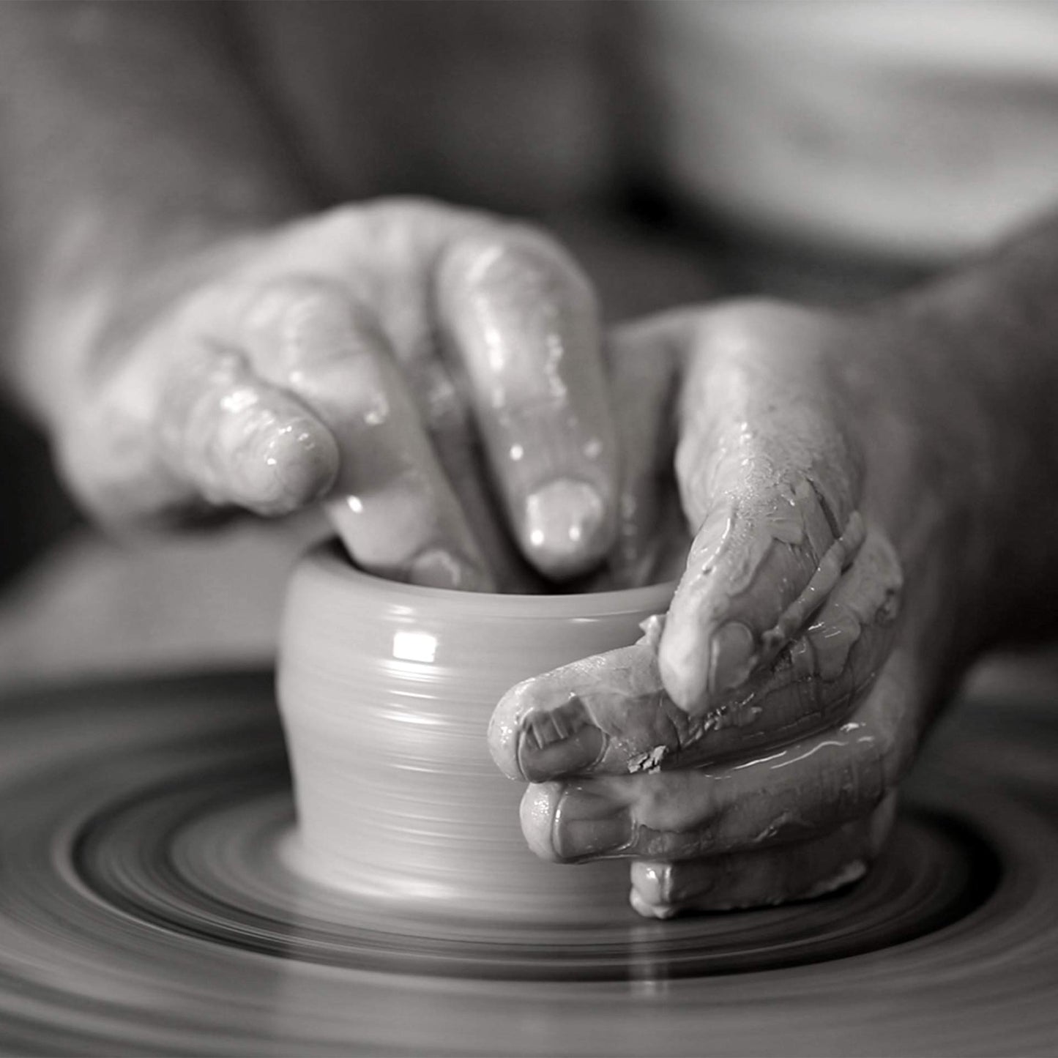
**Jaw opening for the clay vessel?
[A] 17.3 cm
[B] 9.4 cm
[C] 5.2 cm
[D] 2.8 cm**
B

